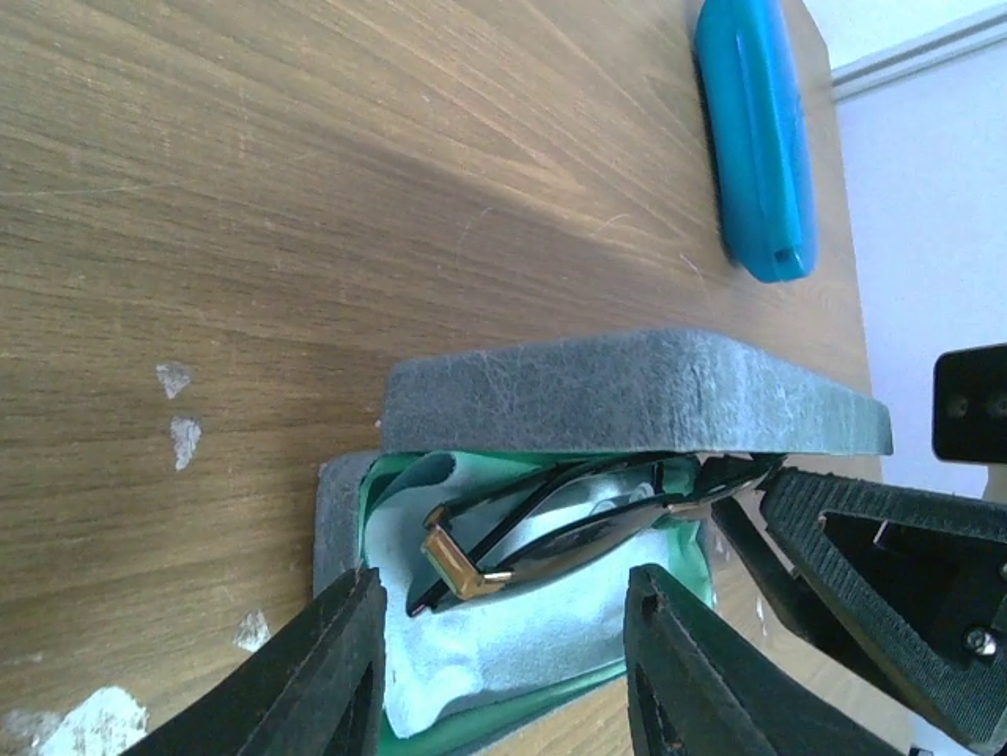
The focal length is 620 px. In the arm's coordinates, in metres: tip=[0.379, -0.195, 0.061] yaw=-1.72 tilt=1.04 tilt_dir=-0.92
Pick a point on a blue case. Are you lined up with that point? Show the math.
Blue case: at (743, 48)
Where the gripper would land if it went straight down: (452, 600)
Offset right in the picture ≈ 0.205 m
Offset up in the picture ≈ 0.244 m
Picture right, in the arm's axes = (cos(yaw), sin(yaw)) = (cos(-1.72), sin(-1.72)) = (-0.149, -0.989)
Picture up, in the arm's axes = (-sin(yaw), cos(yaw)) = (0.989, -0.149)
Move = offset right * picture right + offset up * picture up = 0.205 * (-0.149, -0.989) + 0.244 * (0.989, -0.149) = (0.211, -0.239) m
Goal = tip + move = (0.379, -0.195) + (0.211, -0.239) = (0.590, -0.434) m
Distance to move = sqrt(0.211^2 + (-0.239)^2) = 0.319 m
Lined up (within 0.02 m)? 0.319 >= 0.02, so no
